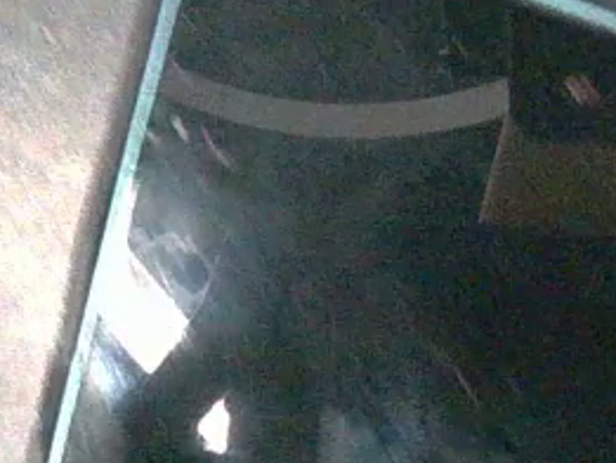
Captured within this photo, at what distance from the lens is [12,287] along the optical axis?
0.124 metres

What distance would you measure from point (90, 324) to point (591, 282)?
0.064 metres

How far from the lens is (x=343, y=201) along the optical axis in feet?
0.358

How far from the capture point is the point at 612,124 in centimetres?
9.9

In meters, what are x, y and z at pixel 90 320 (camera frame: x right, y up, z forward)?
(-0.028, -0.012, 0.122)

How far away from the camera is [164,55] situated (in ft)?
0.368

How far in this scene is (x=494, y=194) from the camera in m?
0.104

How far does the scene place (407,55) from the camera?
0.104 meters

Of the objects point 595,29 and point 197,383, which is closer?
point 595,29

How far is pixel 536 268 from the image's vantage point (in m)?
0.104

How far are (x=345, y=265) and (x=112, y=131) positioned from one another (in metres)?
0.033

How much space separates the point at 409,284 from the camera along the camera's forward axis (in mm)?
108

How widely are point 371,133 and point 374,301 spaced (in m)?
0.020

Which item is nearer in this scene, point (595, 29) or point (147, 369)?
point (595, 29)

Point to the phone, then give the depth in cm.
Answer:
(416, 357), 11.0 cm

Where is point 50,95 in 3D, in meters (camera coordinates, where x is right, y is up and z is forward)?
(-0.031, 0.016, 0.117)

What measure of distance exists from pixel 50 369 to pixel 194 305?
2.4cm
